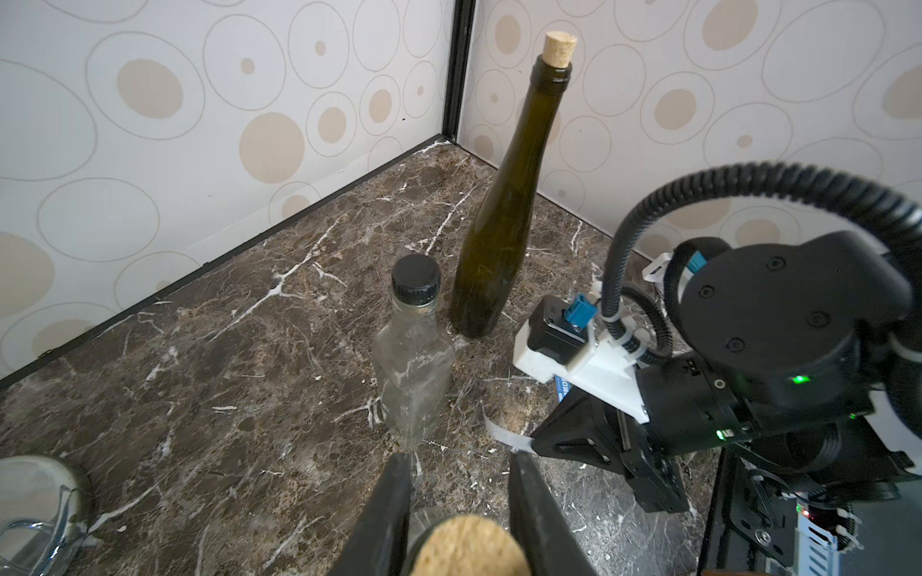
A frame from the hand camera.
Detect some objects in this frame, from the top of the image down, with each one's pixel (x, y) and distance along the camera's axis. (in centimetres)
green wine bottle: [493, 250]; 34.6 cm
clear glass bottle: [413, 355]; 22.9 cm

